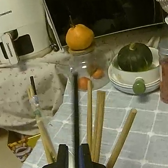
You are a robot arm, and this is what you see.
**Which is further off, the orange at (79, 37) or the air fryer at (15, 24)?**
the air fryer

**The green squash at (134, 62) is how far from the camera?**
approximately 45.1 cm

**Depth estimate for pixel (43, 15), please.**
approximately 66.0 cm

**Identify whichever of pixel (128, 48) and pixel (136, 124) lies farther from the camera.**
pixel (128, 48)

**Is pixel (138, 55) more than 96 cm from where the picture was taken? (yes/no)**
no

